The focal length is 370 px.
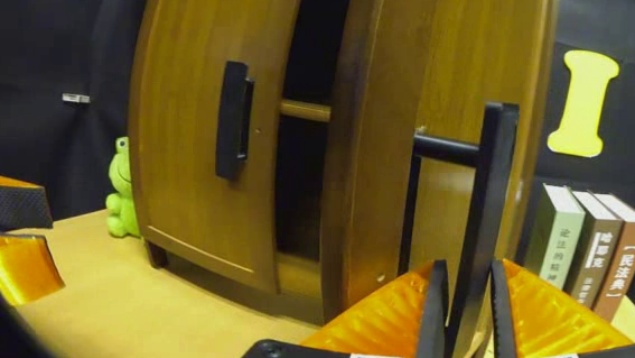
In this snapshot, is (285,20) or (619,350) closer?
(619,350)

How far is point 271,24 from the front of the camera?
387 millimetres

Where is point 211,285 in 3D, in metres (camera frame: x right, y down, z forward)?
(-0.211, 0.221, 0.619)

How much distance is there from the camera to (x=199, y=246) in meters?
0.529

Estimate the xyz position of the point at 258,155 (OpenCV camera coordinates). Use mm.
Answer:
(-73, -28, 434)

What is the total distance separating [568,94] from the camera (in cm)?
76.6

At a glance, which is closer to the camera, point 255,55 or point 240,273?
point 255,55

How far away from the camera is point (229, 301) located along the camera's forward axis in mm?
586

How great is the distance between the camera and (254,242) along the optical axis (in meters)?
0.479

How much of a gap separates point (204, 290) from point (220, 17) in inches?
19.12

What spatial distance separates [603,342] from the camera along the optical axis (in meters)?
0.064

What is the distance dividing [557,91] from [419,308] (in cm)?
95.2

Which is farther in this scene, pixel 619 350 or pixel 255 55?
pixel 255 55

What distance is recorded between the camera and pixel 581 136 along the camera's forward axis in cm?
78.2

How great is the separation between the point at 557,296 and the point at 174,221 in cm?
53.7

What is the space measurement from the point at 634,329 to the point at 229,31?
0.871m

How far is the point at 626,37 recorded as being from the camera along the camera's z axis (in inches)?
24.81

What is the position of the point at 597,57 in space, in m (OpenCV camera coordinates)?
(0.736, -0.353, 0.691)

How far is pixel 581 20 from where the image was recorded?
675mm

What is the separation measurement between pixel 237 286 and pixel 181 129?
0.326 m

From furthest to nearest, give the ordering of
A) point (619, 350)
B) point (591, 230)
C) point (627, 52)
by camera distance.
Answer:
point (627, 52)
point (591, 230)
point (619, 350)

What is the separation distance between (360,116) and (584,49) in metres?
0.966

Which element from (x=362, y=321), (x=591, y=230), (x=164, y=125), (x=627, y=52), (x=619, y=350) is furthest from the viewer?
(x=627, y=52)
